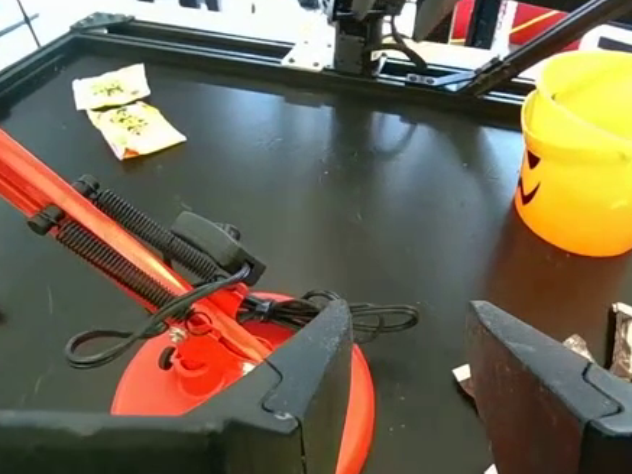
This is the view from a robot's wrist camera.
farther from camera (pixel x=7, y=321 vs pixel x=362, y=39) ... pixel x=362, y=39
farther from camera (pixel x=383, y=146 vs pixel x=195, y=210) ... pixel x=383, y=146
farther from camera (pixel x=342, y=379 vs pixel x=415, y=162) ... pixel x=415, y=162
pixel x=362, y=39 distance from pixel x=35, y=346 ... 16.7 inches
pixel x=35, y=346 camera range ... 12.6 inches
